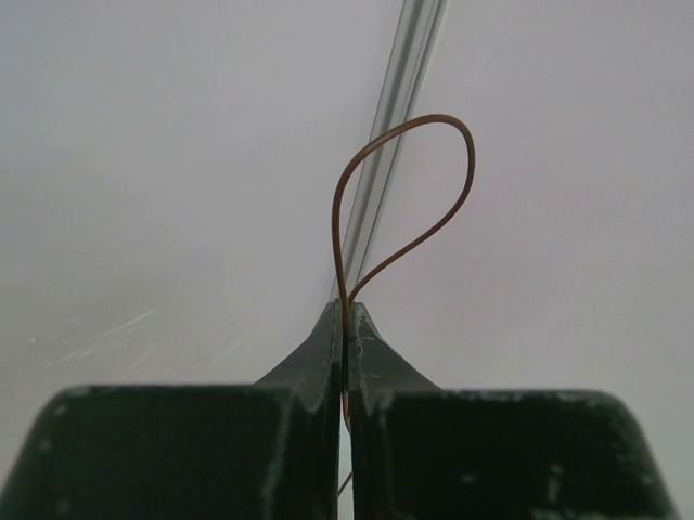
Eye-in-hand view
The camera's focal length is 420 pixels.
* **estimated 3D distance, the point at [476, 108] to the point at [81, 79]:** 36 centimeters.
* **estimated 3D distance, the point at [137, 177] to the point at [650, 173]:** 42 centimeters.
* **estimated 3D distance, the point at [303, 262] to the point at [544, 336]:** 31 centimeters.
* **the point at [81, 79] z distance from camera:** 19 centimeters.
* **the point at [544, 336] or the point at [272, 120] nearer camera:** The point at [272, 120].
* **the point at [137, 177] distance from viewpoint:** 24 centimeters.
* **the point at [650, 173] depth:** 39 centimeters.
